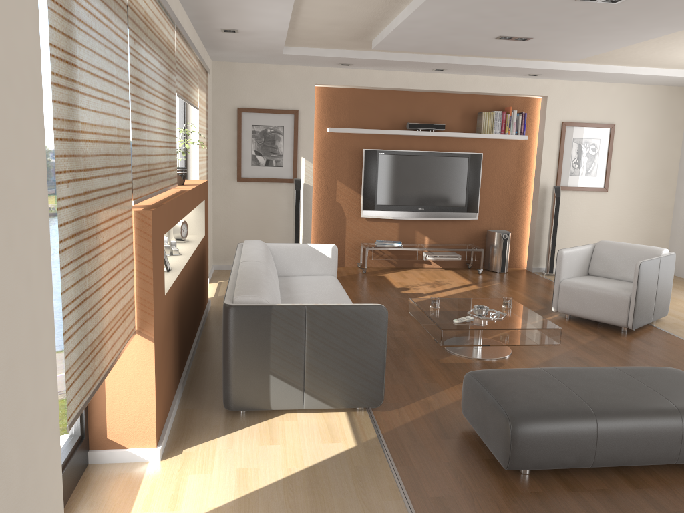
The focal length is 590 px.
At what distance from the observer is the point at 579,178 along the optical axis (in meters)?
7.86

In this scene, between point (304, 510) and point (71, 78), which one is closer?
point (71, 78)

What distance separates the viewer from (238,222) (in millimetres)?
7369

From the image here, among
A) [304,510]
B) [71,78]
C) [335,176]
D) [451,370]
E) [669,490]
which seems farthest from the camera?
[335,176]

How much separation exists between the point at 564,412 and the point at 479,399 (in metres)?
0.44

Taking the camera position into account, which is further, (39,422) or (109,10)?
(109,10)

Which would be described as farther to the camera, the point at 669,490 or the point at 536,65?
the point at 536,65

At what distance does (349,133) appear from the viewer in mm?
7611

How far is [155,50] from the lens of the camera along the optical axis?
318 centimetres

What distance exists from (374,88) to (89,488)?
6.00 metres

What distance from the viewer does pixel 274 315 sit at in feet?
10.6

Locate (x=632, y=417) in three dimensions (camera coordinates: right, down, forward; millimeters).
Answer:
(1364, 755, 2784)

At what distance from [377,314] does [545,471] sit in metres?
1.15

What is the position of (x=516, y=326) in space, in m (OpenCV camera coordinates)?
(1.25, 0.51, 4.25)

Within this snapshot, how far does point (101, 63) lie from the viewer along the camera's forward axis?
210cm

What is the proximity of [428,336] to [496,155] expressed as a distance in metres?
3.82

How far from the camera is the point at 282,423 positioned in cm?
328

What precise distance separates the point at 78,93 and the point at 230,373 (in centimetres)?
183

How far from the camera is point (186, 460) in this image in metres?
2.85

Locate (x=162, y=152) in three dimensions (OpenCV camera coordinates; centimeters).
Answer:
(-104, -60, 343)

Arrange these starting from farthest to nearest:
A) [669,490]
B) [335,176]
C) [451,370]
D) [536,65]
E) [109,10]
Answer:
[335,176], [536,65], [451,370], [669,490], [109,10]

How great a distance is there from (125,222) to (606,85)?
7087 millimetres

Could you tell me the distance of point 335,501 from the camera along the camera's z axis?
256 centimetres
